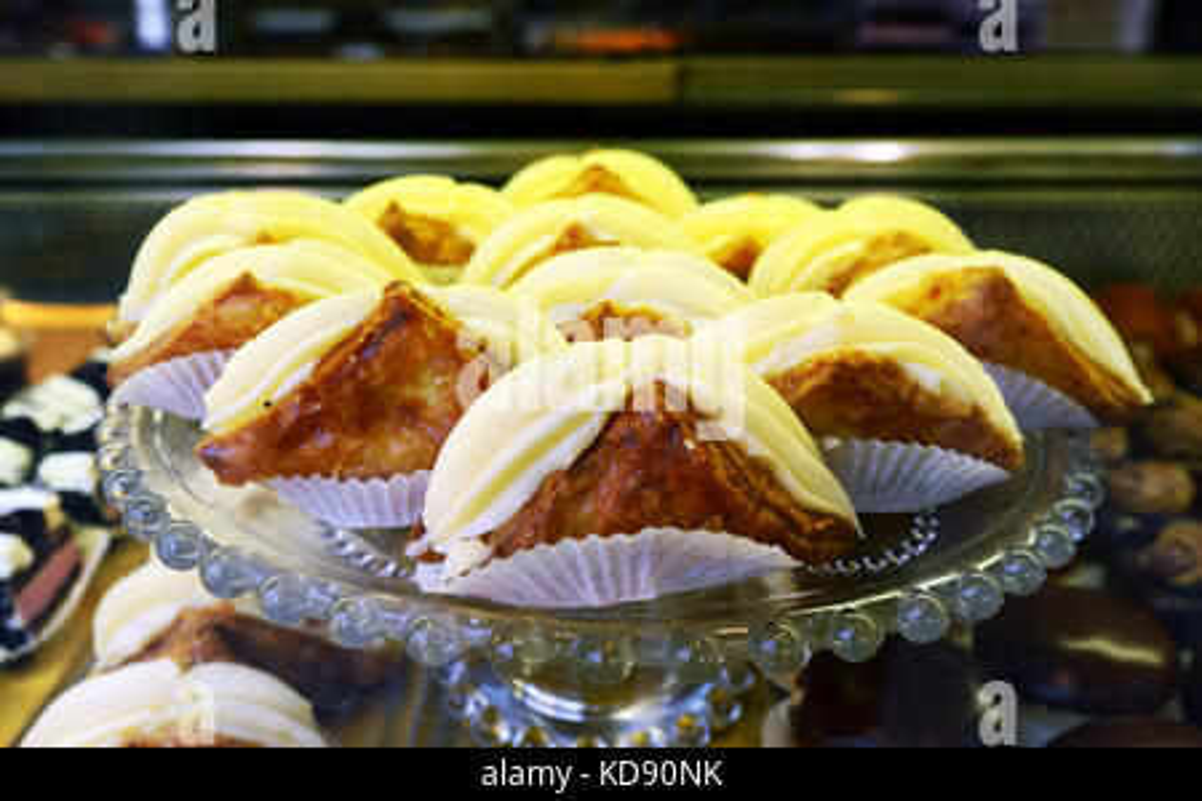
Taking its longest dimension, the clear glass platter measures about 23.7 centimeters.
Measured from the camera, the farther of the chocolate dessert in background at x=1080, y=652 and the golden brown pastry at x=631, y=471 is the chocolate dessert in background.
